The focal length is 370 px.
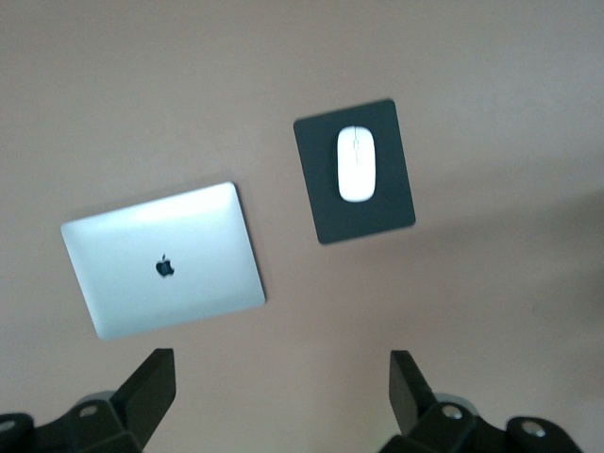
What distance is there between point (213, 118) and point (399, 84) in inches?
11.76

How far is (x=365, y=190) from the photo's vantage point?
1.898 feet

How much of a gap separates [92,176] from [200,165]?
0.598 ft

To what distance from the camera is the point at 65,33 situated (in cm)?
56.6

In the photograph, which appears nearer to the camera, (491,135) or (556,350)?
(491,135)

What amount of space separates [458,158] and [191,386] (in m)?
0.61

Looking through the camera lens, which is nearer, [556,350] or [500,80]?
[500,80]

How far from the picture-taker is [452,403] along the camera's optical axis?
109 millimetres

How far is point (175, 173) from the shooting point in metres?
0.60

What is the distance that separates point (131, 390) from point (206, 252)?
50.0cm

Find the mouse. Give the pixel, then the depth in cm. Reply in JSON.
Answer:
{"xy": [355, 163], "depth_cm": 56.2}

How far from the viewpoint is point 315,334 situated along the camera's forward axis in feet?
2.09

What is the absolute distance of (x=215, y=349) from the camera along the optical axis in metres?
0.64

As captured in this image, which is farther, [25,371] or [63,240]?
[25,371]

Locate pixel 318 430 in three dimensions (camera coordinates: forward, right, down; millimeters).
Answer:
(666, 25, 367)

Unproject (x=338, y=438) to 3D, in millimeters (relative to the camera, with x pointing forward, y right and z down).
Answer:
(668, 61, 382)

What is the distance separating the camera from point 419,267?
61.7 cm

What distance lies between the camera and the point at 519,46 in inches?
22.08
